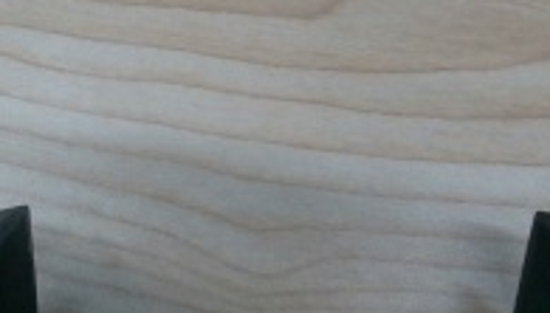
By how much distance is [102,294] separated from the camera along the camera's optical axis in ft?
0.351

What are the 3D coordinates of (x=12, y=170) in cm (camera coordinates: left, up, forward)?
(5.2, -0.3, 11.8)

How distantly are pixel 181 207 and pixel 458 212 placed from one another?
0.053 metres

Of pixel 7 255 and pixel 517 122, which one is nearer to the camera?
pixel 7 255

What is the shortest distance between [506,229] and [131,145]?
0.075m

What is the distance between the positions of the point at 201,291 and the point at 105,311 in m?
0.018

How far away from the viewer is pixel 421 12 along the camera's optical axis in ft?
0.488

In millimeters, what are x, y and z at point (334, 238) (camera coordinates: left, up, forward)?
(-11, -16, 116)

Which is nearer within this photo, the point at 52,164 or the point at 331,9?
the point at 52,164

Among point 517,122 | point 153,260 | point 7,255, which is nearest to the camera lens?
point 7,255

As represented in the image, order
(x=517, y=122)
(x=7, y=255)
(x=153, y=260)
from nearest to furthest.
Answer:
(x=7, y=255)
(x=153, y=260)
(x=517, y=122)

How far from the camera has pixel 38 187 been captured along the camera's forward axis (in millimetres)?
116

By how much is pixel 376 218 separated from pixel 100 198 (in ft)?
0.175

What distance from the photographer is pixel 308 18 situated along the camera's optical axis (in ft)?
0.475

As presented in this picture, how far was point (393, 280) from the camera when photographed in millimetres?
114

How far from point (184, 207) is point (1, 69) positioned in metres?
0.052

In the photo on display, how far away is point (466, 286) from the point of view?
0.375 feet

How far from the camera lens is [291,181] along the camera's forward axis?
122 millimetres

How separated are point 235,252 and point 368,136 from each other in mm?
37

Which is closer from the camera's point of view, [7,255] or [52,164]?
[7,255]

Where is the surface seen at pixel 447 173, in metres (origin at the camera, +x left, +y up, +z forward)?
(-0.034, -0.004, 0.126)

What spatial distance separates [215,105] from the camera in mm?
129

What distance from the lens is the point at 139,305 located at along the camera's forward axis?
107mm
